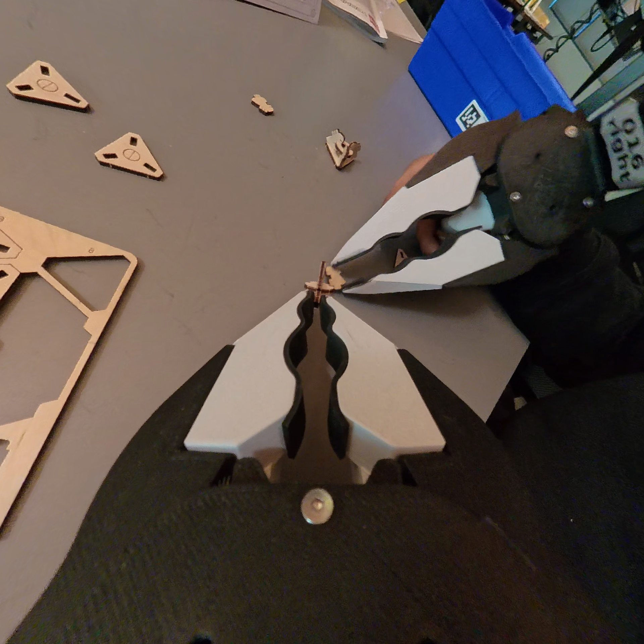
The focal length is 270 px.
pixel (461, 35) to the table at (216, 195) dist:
42.3 cm
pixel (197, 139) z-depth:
17.7 cm
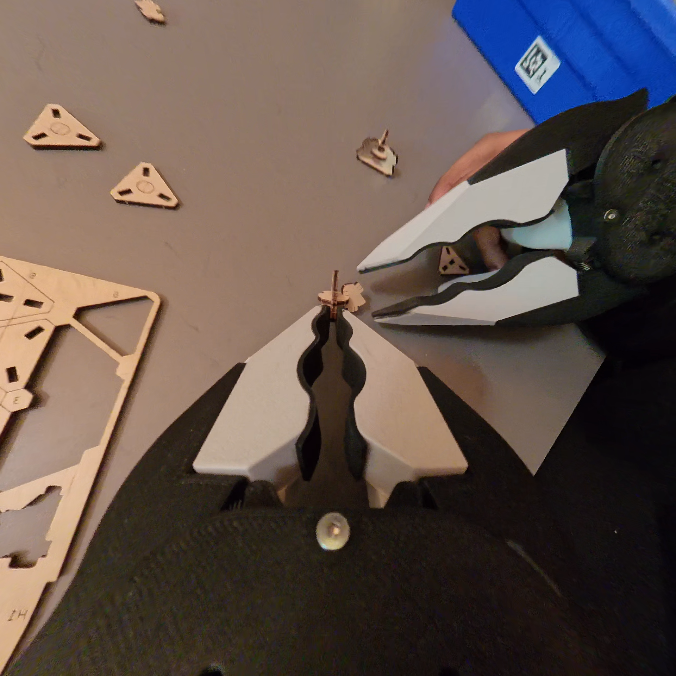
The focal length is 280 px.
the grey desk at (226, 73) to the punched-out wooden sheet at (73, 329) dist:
20.1 cm
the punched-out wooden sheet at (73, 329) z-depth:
12.3 cm
